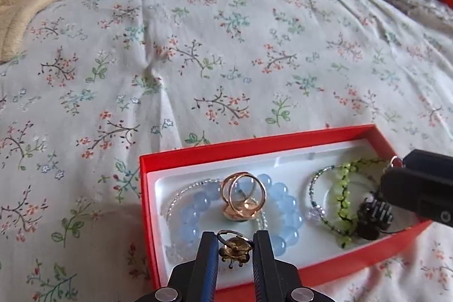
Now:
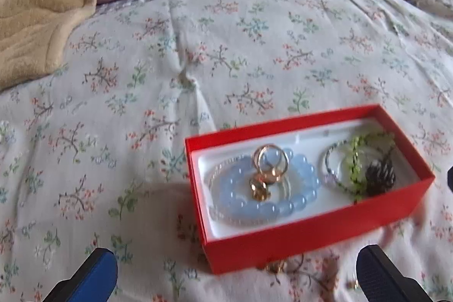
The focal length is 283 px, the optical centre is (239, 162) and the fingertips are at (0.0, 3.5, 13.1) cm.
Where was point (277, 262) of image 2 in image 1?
out of view
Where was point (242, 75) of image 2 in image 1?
[216, 76]
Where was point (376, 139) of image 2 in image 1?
[368, 165]
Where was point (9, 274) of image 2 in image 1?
out of view
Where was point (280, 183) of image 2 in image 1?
[254, 220]
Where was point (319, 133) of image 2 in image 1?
[303, 155]
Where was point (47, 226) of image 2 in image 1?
out of view
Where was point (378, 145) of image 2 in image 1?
[370, 173]
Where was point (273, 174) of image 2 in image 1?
[246, 208]
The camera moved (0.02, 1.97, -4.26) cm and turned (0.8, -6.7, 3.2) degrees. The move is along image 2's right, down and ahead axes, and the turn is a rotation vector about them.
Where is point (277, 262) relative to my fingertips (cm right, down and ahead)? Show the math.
In image 1: out of view, so can't triangulate
Estimated depth: about 20.6 cm
Right of the camera: about 2.9 cm
Down from the camera: about 7.7 cm
From the fingertips = (right, down, depth) - fingertips = (2.9, 7.7, 20.6) - (0.0, 3.5, 13.1) = (2.9, 4.2, 7.5) cm
Would the fingertips close on that exact spot? no
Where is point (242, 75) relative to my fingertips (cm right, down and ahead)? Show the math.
In image 1: (216, 76)
Lens distortion: small
With the camera's turn undone = (216, 76) rotated by (-0.8, 6.7, -3.2) degrees = (245, 81)
Parallax in y = 81 - 75 = 6 px, too small to triangulate
Estimated depth: about 34.8 cm
Right of the camera: about 0.5 cm
Down from the camera: about -11.0 cm
From the fingertips = (right, down, depth) - fingertips = (0.5, -11.0, 34.8) - (0.0, 3.5, 13.1) = (0.5, -14.5, 21.7) cm
Would the fingertips close on that exact spot? no
